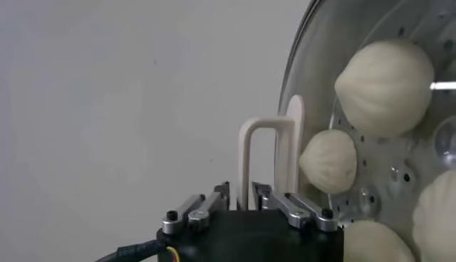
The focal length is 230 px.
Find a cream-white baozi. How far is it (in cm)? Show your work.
Position in the image: (385, 68)
Endpoints: (350, 61), (424, 114)
Size in pixels = √((424 − 350)² + (114 − 61)²) = 91 px
True size ≈ 6.7 cm
Depth = focal length × true size ÷ size in pixels = 230 × 6.7 ÷ 91 = 16.9 cm
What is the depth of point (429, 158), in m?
0.168
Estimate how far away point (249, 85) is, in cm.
54.9
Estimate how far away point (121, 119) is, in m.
0.553
